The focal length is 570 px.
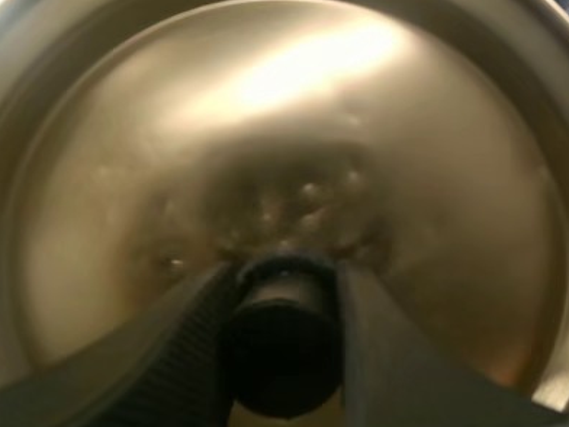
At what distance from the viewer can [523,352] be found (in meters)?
0.147

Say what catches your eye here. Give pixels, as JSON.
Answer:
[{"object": "golden lid", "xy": [272, 160]}]

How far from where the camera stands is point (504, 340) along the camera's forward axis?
0.147 m

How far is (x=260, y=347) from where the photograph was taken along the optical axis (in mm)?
111

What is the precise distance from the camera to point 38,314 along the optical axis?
6.16 inches

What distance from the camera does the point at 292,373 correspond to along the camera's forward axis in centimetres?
11.2
